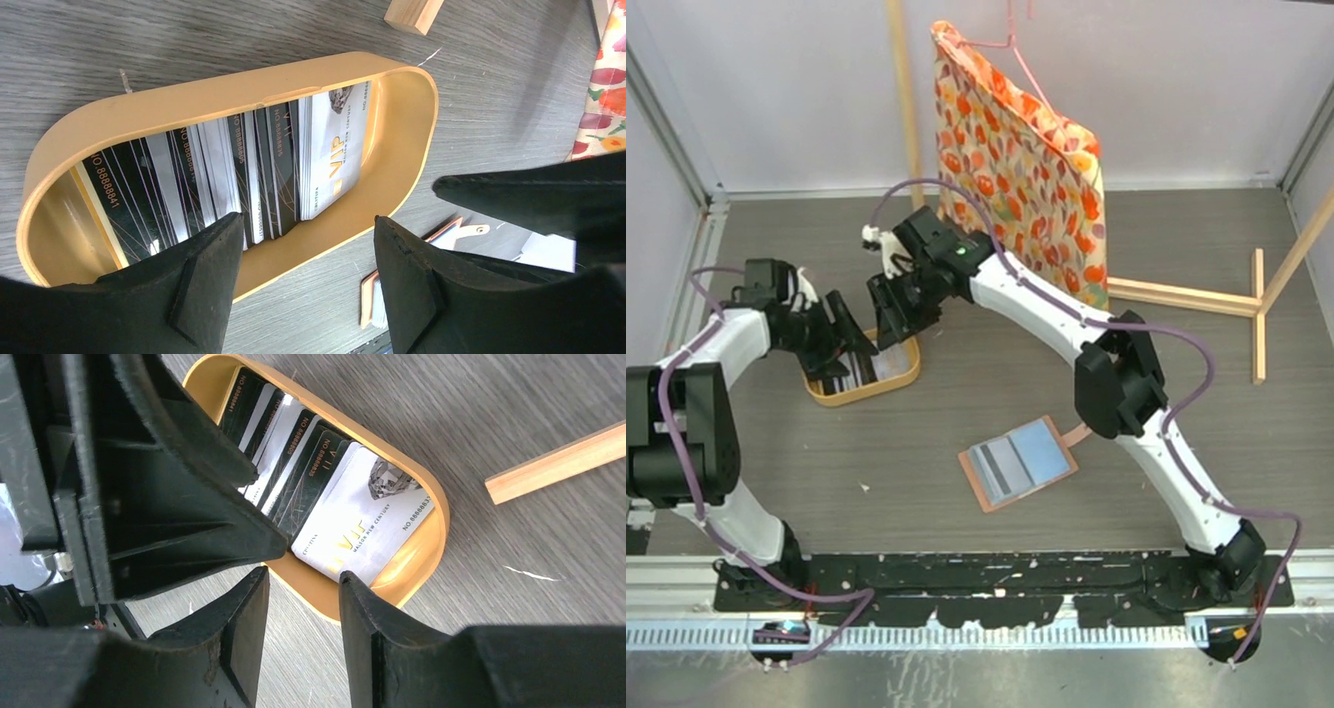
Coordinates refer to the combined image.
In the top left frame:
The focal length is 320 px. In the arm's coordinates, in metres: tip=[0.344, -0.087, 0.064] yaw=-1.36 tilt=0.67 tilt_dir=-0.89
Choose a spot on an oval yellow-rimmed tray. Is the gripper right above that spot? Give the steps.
Oval yellow-rimmed tray: at (222, 84)
Going straight down, the gripper lands at: (277, 188)
Error right in the picture ≈ -0.021 m
Error up in the picture ≈ 0.060 m
Picture right, in the arm's axes = (cos(yaw), sin(yaw)) = (cos(-1.36), sin(-1.36)) = (0.209, -0.978)
Picture up, in the arm's axes = (-sin(yaw), cos(yaw)) = (0.978, 0.209)
Move = error right × picture right + error up × picture up = -0.021 × (0.209, -0.978) + 0.060 × (0.978, 0.209) = (0.054, 0.033) m
New position = tip + move = (0.344, -0.087) + (0.054, 0.033) = (0.398, -0.054) m
Length of the move = √(0.054² + 0.033²) = 0.063 m
Lined up (within 0.02 m)? 0.063 ≥ 0.02, so no
